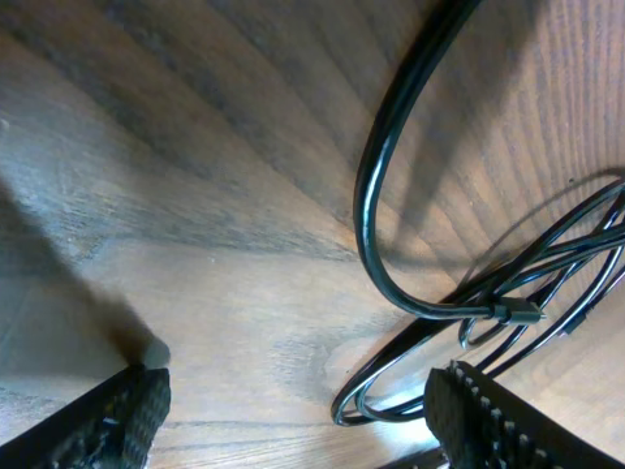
line length the surface at (x=296, y=98) to the surface at (x=326, y=218) ... 31 millimeters
line length the surface at (x=409, y=143) to the surface at (x=555, y=154) ... 69 millimeters
line length the surface at (x=599, y=164) to the surface at (x=167, y=272) ... 157 millimeters
deeper object, the surface at (x=599, y=164) vs the surface at (x=409, y=143) ... The surface at (x=599, y=164)
